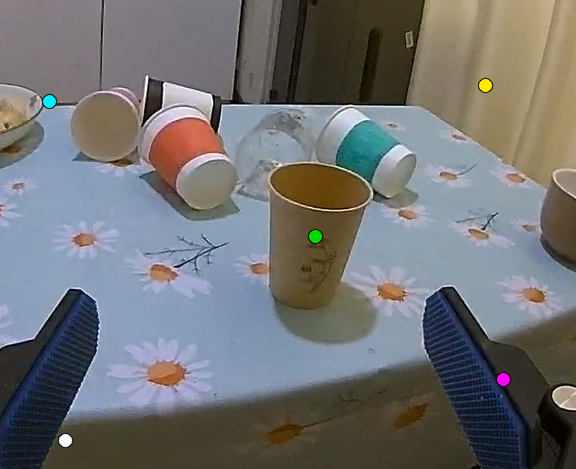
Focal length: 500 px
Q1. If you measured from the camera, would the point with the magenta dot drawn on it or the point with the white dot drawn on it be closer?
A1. The closer one is the point with the magenta dot drawn on it.

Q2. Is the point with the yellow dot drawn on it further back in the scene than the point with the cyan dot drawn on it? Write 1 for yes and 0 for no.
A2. 0

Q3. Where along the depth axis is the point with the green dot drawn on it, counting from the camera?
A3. About 31.7 cm from the camera.

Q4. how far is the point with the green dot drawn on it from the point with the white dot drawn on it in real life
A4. Around 19.6 cm, point to point.

